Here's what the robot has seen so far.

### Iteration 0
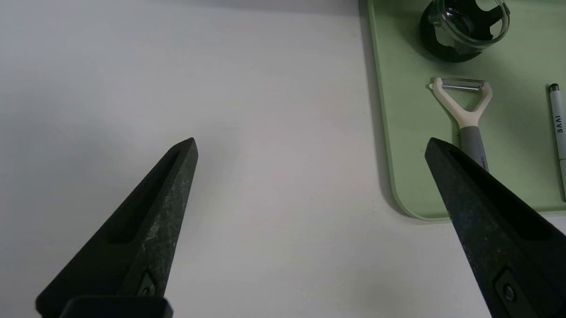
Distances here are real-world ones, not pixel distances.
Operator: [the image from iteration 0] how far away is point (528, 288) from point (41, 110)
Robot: About 13.0 inches

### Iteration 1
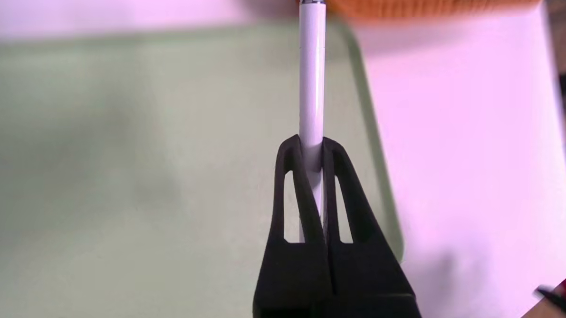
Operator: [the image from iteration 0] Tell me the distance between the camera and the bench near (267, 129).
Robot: About 11.3 inches
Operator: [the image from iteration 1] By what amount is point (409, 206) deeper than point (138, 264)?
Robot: About 4.8 inches
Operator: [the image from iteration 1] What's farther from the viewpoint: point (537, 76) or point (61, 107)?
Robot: Point (537, 76)
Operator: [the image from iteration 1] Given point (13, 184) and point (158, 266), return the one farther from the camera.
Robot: Point (158, 266)
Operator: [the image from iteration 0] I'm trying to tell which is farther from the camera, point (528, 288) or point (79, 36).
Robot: Point (79, 36)
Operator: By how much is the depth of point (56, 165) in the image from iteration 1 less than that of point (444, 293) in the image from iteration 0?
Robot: 3.0 inches
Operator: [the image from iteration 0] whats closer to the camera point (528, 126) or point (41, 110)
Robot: Point (41, 110)
